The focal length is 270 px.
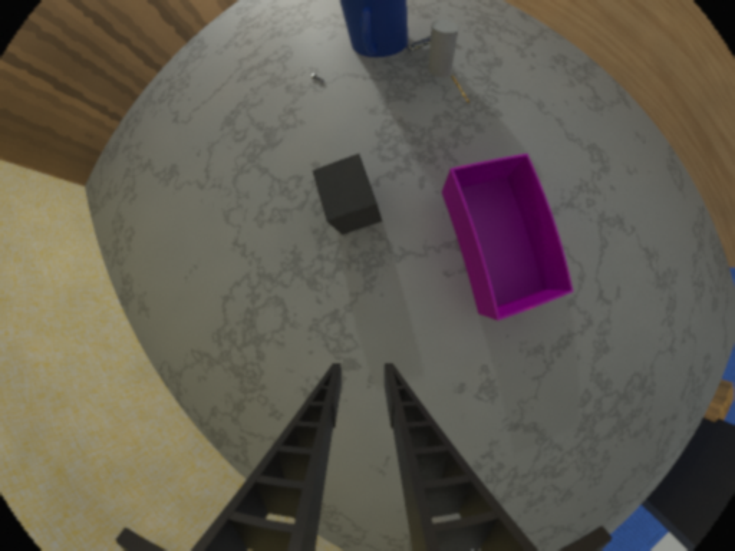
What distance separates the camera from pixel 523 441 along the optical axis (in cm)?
23.9

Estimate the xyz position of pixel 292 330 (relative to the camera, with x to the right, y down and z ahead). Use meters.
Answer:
(-0.083, 0.061, 0.281)

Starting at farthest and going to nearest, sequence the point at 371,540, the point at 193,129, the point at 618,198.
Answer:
the point at 193,129
the point at 371,540
the point at 618,198

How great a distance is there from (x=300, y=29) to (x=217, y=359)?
53.9 cm

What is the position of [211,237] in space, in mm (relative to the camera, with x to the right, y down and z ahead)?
(-202, -49, 301)

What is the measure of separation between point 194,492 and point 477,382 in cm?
37.5

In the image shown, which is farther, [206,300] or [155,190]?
[155,190]

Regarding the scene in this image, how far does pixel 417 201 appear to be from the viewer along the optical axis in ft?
0.884

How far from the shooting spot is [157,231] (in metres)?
0.319

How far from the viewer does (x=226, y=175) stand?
0.303 m

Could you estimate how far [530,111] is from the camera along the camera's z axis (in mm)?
254

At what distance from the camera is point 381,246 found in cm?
27.2

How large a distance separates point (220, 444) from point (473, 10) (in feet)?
2.665

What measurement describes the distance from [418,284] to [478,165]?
13.0 cm

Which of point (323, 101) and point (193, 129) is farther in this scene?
point (193, 129)

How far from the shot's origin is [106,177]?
0.359 metres

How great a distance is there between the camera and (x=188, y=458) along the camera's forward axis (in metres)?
0.241
